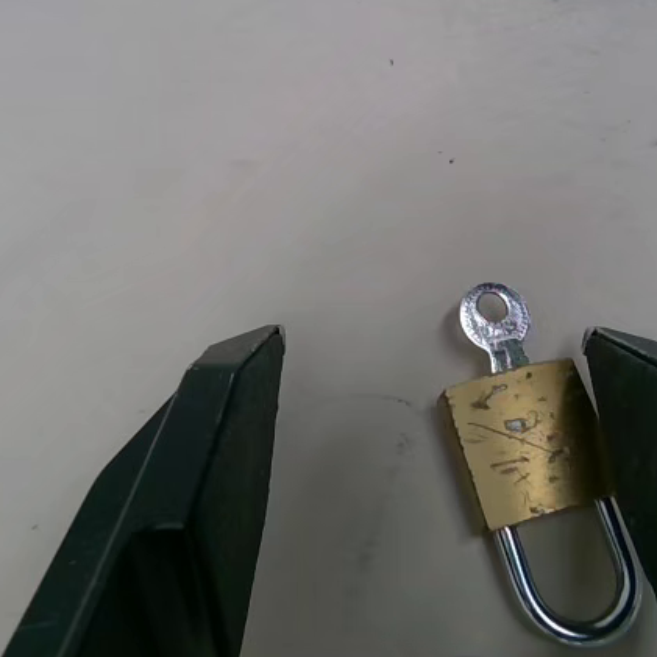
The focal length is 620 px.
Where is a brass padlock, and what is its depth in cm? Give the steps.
Location: (525, 420)
Endpoints: (477, 286), (599, 643)
Size in pixels = sqrt((599 - 477)^2 + (643 - 286)^2) = 377 px
Real size: about 5.8 cm
Depth = focal length * real size / size in pixels = 620 * 5.8 / 377 = 9.5 cm
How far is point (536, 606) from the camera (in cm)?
8.7
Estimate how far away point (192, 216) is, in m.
0.113
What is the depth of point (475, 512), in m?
0.093
